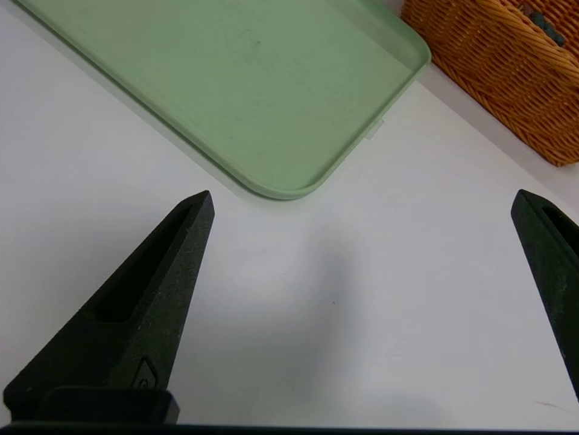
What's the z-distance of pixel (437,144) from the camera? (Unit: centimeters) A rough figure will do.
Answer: 32 centimetres
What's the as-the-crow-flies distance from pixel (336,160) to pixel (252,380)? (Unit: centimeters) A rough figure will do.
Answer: 15 centimetres
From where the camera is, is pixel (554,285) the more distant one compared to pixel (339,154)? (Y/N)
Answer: N
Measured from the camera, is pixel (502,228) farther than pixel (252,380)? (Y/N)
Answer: Y
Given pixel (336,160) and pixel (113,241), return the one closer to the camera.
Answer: pixel (113,241)
